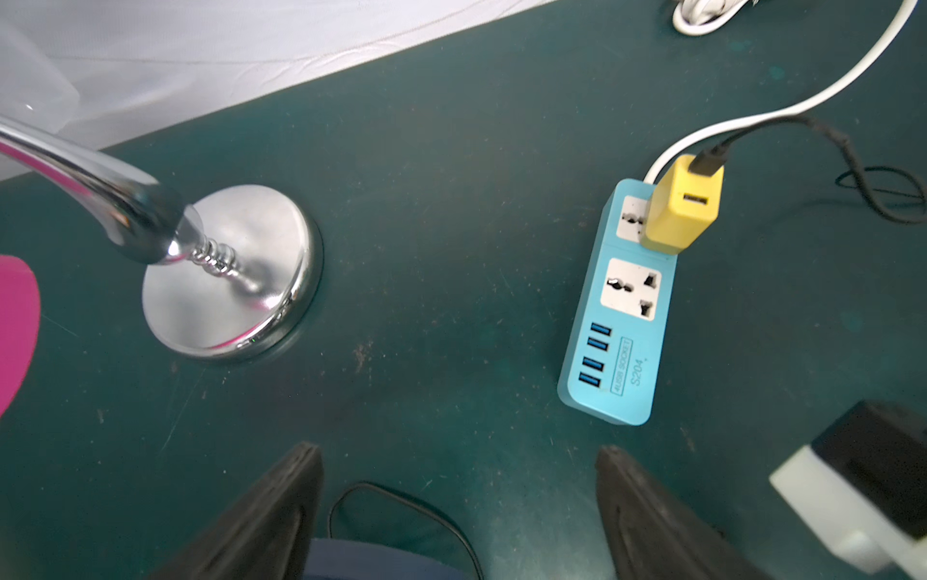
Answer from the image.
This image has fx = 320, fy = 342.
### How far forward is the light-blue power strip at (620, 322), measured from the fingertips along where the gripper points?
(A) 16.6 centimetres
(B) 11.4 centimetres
(B) 11.4 centimetres

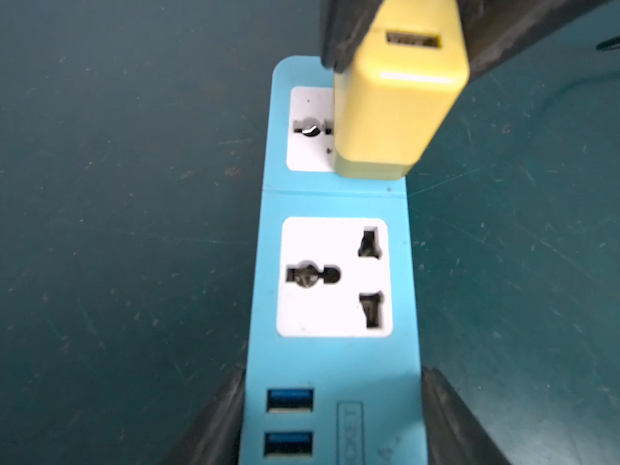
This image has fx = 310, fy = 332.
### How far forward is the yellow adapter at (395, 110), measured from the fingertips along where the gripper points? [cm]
1.3 centimetres

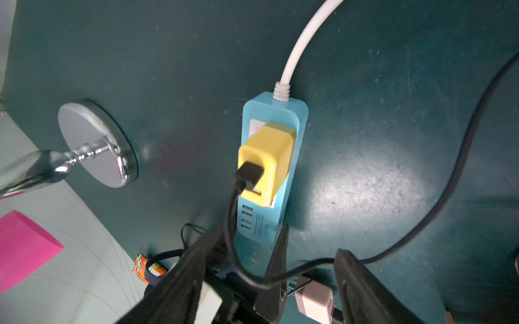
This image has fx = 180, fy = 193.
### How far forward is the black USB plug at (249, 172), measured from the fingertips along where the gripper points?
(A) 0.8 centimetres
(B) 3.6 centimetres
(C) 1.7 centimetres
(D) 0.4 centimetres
(B) 3.6 centimetres

